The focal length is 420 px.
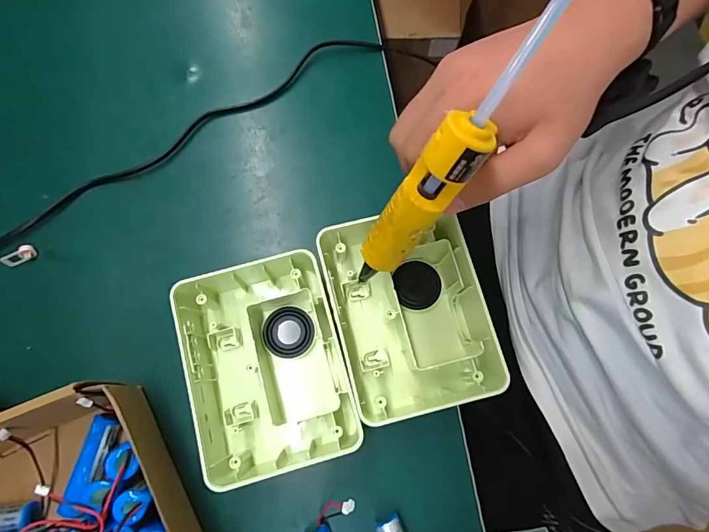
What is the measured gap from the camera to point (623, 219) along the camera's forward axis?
315 millimetres

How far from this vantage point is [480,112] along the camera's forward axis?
214 millimetres

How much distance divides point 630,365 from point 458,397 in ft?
0.457

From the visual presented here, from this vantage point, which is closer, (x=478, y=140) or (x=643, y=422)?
(x=478, y=140)

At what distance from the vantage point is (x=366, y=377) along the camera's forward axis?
1.046 feet

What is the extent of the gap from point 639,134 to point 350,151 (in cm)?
26.4

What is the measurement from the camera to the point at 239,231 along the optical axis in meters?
0.353

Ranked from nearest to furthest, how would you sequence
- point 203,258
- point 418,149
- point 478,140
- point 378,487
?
point 478,140 → point 418,149 → point 378,487 → point 203,258

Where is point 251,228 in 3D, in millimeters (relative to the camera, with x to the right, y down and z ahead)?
(-87, -32, 353)

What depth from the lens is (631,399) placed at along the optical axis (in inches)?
13.31

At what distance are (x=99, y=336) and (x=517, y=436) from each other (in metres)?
0.383

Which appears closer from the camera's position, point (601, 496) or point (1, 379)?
point (1, 379)

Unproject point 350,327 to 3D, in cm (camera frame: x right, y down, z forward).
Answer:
(-0.3, 4.8, 32.7)

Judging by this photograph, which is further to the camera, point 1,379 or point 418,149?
point 1,379

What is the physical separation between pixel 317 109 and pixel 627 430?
0.382 metres

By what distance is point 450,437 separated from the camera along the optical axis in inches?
12.45

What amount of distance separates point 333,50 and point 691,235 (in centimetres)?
32.3

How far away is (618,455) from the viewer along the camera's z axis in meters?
0.358

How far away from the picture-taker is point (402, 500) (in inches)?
11.99

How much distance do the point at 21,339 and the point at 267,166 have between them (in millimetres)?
239

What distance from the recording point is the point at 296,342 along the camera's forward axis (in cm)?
32.1

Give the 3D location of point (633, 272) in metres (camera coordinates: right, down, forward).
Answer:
(0.201, 0.005, 0.303)

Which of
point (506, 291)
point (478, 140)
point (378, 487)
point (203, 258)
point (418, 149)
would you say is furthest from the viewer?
point (506, 291)
